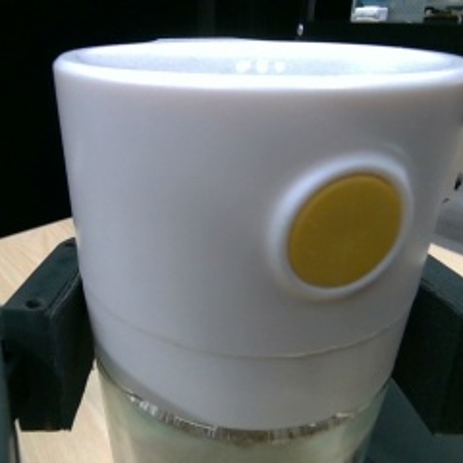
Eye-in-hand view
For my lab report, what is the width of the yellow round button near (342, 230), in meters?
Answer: 0.016m.
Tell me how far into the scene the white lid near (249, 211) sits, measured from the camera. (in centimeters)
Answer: 5.0cm.
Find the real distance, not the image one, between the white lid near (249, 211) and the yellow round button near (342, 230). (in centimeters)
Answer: 1.2cm.
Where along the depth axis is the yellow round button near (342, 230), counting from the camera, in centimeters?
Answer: 5.3cm.
